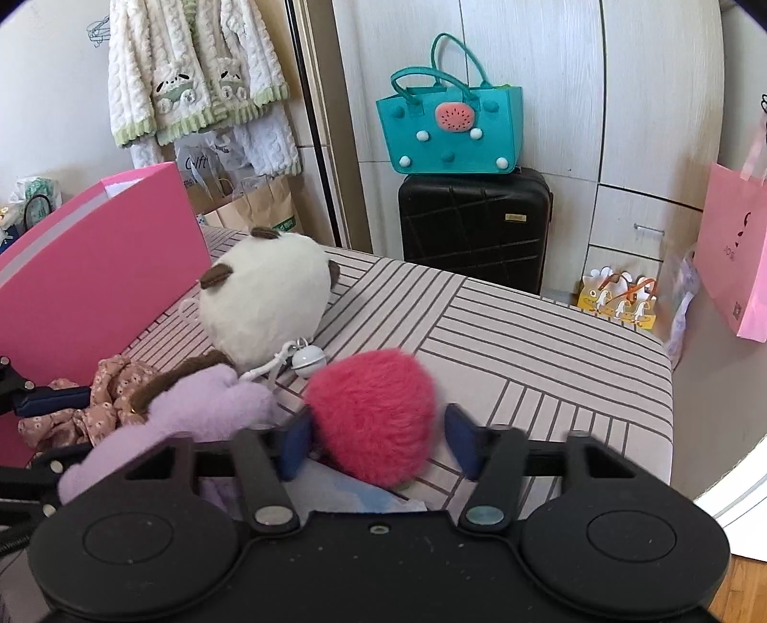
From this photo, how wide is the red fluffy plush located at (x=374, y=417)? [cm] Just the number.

5

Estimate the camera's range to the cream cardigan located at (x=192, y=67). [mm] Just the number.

669

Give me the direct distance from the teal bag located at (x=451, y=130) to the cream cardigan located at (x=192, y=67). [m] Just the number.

0.72

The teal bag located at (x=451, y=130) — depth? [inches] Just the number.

25

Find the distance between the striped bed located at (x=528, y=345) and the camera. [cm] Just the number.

19

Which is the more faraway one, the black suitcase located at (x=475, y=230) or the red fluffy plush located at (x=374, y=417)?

black suitcase

